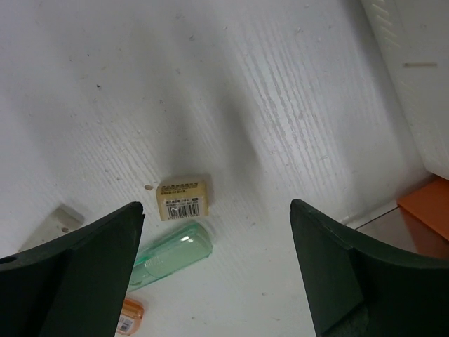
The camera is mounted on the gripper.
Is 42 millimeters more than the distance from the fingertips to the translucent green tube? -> nope
